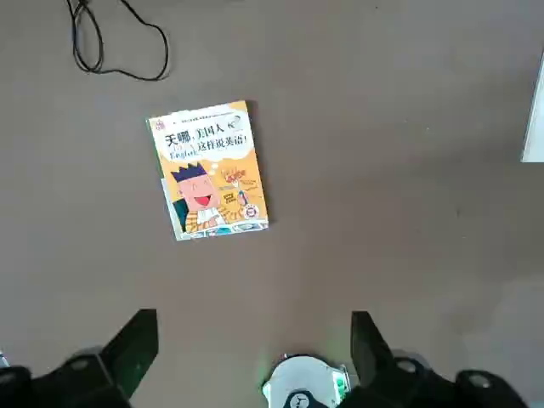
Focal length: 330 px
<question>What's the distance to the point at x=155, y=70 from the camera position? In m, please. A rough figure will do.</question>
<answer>0.58 m</answer>
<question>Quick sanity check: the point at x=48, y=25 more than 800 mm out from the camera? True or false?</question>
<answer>False</answer>
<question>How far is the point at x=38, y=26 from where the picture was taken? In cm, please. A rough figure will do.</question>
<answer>57 cm</answer>
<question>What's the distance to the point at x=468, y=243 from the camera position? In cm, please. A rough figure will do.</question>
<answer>66 cm</answer>
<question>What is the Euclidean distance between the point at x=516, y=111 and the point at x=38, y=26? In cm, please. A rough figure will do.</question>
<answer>85 cm</answer>
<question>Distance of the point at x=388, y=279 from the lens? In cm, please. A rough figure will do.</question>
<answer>69 cm</answer>
